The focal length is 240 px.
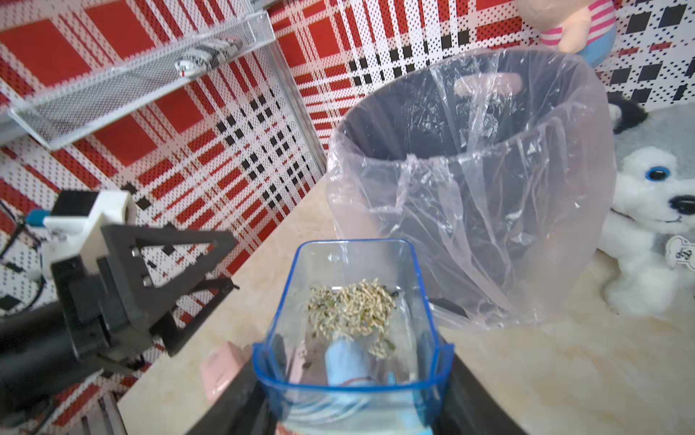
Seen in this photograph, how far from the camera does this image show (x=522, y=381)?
0.300 meters

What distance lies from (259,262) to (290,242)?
0.089 m

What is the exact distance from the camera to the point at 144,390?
0.463 meters

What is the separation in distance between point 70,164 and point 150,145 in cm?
11.8

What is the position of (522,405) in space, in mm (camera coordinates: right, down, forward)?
(203, 209, 285)

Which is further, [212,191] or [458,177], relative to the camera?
[212,191]

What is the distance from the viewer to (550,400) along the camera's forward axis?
280 mm

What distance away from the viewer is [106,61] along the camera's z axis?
430 mm

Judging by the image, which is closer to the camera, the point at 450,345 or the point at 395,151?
the point at 450,345

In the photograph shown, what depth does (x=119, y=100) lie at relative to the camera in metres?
0.413

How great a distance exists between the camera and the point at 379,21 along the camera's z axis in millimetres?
501

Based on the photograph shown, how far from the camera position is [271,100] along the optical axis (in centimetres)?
70.0

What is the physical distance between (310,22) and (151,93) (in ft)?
1.210

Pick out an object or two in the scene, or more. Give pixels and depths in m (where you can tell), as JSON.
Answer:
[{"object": "clear blue tray", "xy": [417, 286]}, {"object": "lined bin", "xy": [488, 226], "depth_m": 0.204}]

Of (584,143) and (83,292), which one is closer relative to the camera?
(83,292)

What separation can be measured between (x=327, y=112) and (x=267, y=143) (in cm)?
19.7

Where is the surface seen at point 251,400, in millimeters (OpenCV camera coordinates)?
(-27, 48, 67)

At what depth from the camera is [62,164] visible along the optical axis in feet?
1.319
